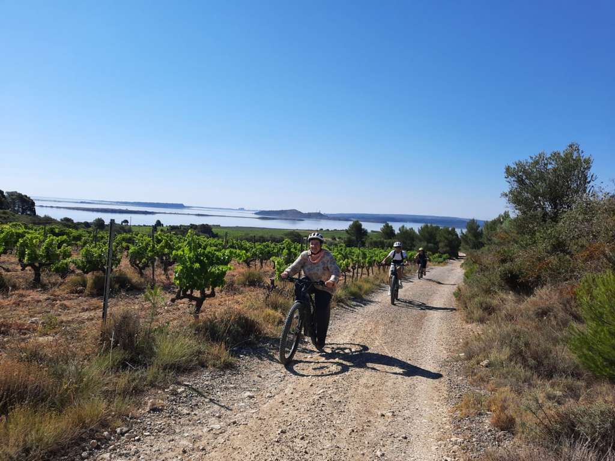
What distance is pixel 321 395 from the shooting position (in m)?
4.79

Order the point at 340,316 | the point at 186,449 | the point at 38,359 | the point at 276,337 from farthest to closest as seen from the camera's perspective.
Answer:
1. the point at 340,316
2. the point at 276,337
3. the point at 38,359
4. the point at 186,449

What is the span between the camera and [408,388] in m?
5.23

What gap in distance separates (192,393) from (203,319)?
109 inches

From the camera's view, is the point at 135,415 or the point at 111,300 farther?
the point at 111,300

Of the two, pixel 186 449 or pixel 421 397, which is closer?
pixel 186 449

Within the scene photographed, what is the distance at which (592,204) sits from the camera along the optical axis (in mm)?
11781

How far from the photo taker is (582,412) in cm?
357

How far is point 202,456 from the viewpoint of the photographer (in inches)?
134

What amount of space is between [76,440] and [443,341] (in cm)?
690

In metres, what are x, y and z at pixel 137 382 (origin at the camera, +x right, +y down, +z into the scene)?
(-2.08, 1.87, 4.65)

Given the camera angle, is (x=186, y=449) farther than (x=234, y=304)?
No

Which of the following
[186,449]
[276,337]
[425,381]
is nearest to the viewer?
[186,449]

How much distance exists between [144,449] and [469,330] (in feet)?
25.8

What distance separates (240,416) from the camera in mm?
4238

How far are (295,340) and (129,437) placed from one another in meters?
2.86

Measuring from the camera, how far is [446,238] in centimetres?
7888

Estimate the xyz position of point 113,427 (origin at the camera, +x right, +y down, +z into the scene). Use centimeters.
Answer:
(-193, 196, 377)

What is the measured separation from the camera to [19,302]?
9680 mm

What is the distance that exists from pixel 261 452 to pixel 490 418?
2.59 metres

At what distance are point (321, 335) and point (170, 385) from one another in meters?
2.65

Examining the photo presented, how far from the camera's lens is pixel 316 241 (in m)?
6.34

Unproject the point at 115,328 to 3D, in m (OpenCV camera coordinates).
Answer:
(-2.81, 1.42, 5.52)
